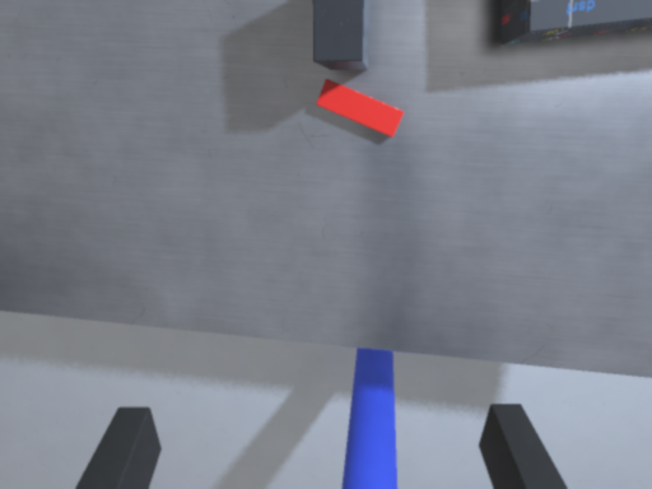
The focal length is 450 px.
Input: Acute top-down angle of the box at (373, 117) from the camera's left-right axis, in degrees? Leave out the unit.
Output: 22
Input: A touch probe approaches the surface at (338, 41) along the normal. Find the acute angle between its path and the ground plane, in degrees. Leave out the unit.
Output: 90
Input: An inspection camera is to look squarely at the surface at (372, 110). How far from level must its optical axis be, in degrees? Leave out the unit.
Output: 90
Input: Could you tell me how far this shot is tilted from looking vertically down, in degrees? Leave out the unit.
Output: 19
